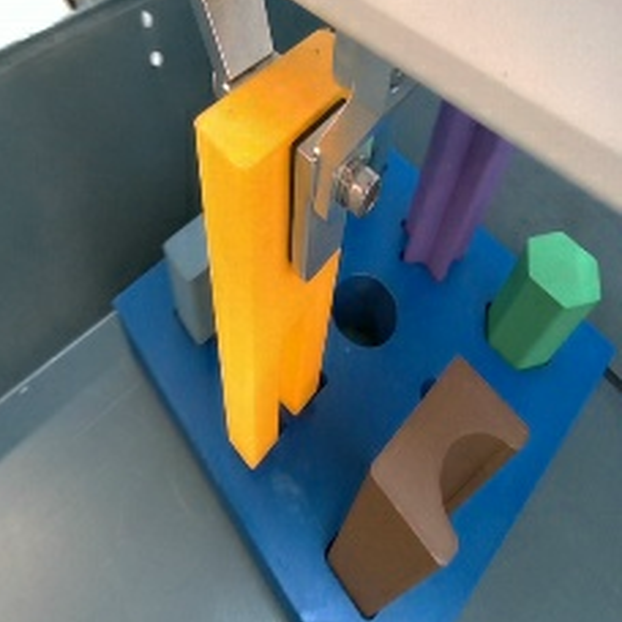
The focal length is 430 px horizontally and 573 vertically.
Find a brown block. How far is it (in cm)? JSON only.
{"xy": [426, 492], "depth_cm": 12.7}
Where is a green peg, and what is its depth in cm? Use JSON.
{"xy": [552, 298], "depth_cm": 22.2}
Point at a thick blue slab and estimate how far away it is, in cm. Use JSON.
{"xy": [265, 516], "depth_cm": 22.1}
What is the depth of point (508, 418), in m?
0.14
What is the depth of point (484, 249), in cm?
30.0
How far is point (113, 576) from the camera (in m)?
0.25
